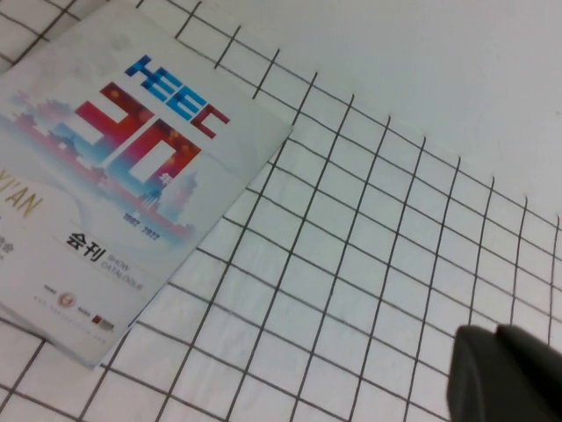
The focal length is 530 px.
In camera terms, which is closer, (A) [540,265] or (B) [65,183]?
(B) [65,183]

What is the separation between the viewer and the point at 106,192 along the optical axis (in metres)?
0.44

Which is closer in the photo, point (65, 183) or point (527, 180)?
point (65, 183)

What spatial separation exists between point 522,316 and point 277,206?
0.949ft

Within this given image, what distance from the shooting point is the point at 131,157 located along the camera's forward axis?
0.46 meters

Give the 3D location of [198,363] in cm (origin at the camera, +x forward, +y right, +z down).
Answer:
(41.6, -6.3, 11.0)

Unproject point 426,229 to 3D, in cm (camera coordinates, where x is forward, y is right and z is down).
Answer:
(56.5, 15.5, 0.7)

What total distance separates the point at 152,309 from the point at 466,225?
35.6cm

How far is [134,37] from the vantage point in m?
0.52

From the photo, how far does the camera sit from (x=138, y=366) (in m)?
0.40

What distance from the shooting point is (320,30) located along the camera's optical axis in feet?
1.81

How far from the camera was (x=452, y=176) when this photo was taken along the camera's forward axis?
2.012 feet

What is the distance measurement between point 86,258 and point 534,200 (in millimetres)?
512

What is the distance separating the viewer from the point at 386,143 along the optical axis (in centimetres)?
59.4

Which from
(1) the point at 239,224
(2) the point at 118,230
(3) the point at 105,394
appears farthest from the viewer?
(1) the point at 239,224

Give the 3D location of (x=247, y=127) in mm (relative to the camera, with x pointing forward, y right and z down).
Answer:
(521, -32, -94)

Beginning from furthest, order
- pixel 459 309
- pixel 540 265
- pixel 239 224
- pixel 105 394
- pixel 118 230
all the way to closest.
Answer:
pixel 540 265
pixel 459 309
pixel 239 224
pixel 118 230
pixel 105 394

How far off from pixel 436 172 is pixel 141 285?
1.179ft

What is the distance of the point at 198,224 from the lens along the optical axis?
0.46m

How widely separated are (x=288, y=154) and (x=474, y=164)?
0.24 metres

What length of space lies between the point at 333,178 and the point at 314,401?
222mm

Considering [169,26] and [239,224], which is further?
[169,26]

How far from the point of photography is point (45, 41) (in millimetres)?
486
